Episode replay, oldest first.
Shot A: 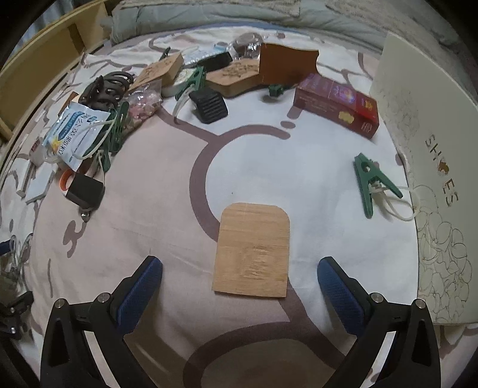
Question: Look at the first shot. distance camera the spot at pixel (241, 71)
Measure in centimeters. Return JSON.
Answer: {"answer_cm": 16.1}

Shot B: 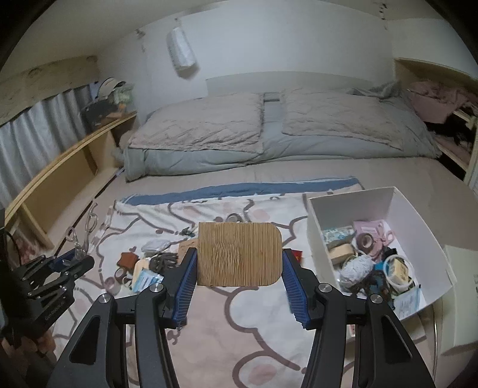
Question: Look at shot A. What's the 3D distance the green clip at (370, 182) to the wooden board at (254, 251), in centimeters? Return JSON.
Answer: {"answer_cm": 9.7}

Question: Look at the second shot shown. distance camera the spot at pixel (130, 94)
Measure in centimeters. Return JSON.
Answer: {"answer_cm": 93.4}

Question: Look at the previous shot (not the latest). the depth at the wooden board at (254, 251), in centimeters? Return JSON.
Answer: {"answer_cm": 9.4}

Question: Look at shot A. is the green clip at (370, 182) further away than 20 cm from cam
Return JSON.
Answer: {"answer": false}

